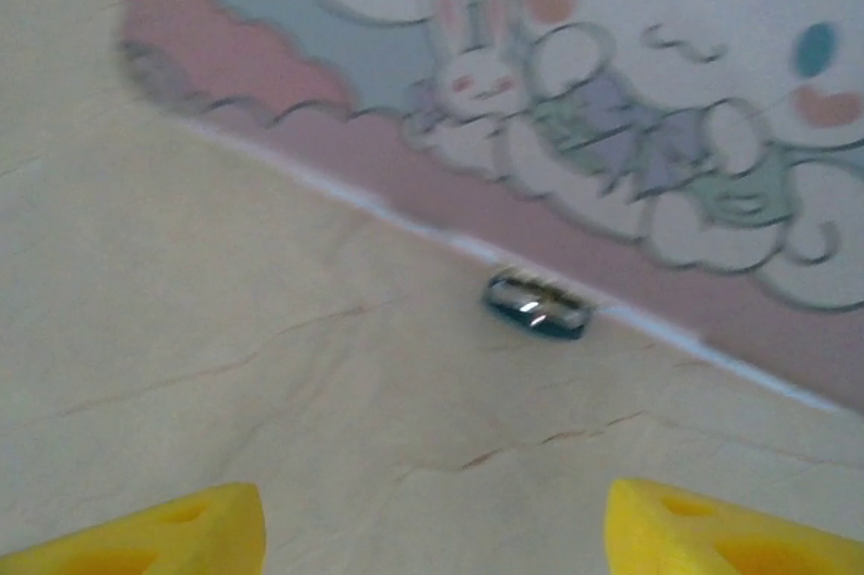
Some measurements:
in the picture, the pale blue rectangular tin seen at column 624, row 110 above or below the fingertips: above
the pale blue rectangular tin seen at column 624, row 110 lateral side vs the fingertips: right
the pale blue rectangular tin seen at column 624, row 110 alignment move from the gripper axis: right by 1 inch, then up by 2 inches
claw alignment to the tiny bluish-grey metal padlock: right by 1 inch and up by 1 inch
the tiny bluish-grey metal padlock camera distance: 5 inches
